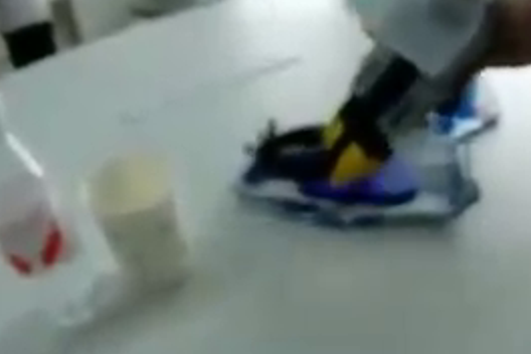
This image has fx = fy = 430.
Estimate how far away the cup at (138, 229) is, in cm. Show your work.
True span ≈ 10.1 cm
Opposite edges: (122, 155), (151, 287)
Span in pixels = √((151 - 122)² + (287 - 155)²) = 135 px
Distance = focal length × true span / span in pixels = 430 × 10.1 / 135 = 32.2 cm
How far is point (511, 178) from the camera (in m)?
0.371
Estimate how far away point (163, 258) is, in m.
0.296
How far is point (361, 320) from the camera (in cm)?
27.3
